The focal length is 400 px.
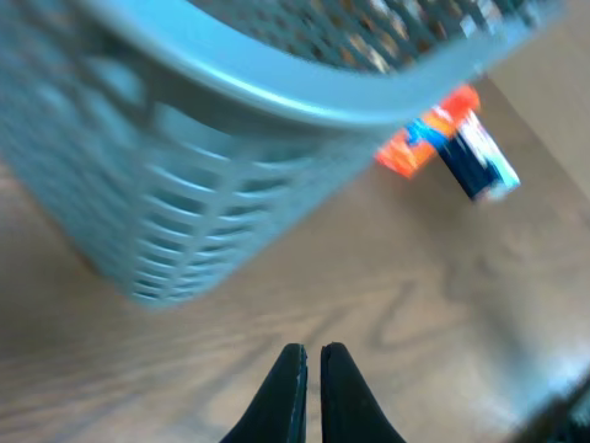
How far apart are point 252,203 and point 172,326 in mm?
202

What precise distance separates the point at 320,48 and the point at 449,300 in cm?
35.7

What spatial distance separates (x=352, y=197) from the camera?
503 millimetres

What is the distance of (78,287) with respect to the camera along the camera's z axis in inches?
12.31

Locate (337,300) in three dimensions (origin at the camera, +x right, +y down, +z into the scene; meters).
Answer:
(0.044, 0.082, 0.410)

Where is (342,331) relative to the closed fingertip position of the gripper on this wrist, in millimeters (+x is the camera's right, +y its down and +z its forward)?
(44, 75, 298)

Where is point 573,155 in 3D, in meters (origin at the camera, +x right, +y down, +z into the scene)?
(0.616, -0.146, 0.848)

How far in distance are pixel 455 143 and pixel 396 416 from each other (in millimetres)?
427

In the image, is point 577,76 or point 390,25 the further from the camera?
point 577,76

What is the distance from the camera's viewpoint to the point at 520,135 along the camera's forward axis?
85.2 centimetres

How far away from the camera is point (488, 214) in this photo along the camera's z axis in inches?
24.54

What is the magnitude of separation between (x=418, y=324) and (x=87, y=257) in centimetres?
33.7

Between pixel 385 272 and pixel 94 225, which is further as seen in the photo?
pixel 385 272

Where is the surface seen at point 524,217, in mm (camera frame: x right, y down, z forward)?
(397, -7, 670)

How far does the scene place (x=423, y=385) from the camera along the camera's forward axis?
40.1cm

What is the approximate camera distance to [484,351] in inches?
18.22

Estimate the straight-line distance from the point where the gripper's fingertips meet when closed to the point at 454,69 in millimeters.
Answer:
118

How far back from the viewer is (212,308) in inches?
13.76

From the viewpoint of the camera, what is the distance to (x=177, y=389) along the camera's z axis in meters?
0.305

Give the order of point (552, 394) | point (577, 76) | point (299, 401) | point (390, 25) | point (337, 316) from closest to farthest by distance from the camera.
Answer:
1. point (299, 401)
2. point (337, 316)
3. point (390, 25)
4. point (552, 394)
5. point (577, 76)

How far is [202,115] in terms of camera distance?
12.1 cm

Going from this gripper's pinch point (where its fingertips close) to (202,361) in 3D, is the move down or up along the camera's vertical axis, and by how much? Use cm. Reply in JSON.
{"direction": "down", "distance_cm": 7.8}

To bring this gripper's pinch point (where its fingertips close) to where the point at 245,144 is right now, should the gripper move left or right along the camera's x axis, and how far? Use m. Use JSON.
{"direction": "left", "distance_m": 0.019}

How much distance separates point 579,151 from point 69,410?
3.278 ft

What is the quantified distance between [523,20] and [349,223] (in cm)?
26.6

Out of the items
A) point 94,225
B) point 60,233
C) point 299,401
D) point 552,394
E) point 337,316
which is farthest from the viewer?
point 552,394

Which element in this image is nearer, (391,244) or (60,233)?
(60,233)
